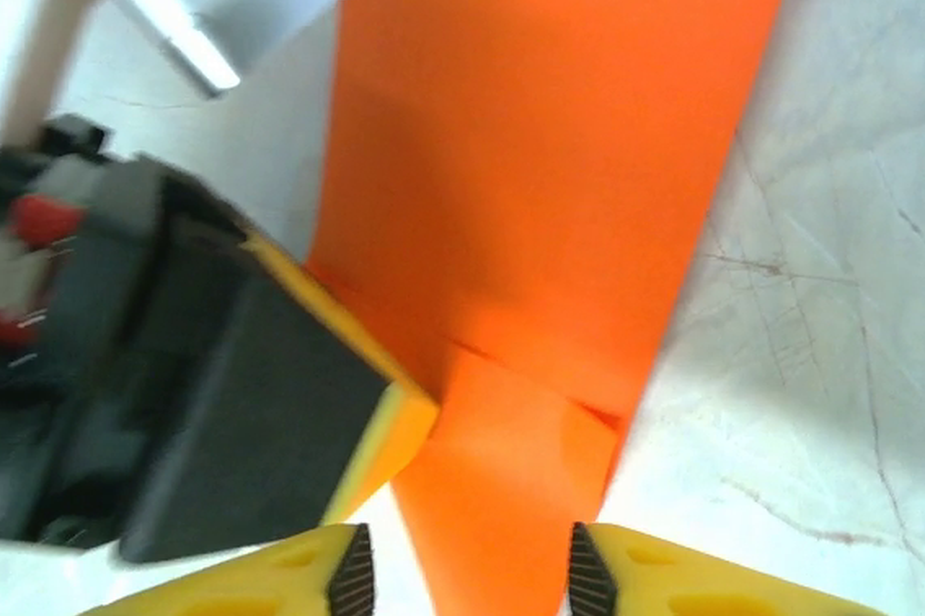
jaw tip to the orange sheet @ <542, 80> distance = 10.1 cm
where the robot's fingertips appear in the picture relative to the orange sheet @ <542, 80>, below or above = below
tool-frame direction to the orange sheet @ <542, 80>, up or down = up
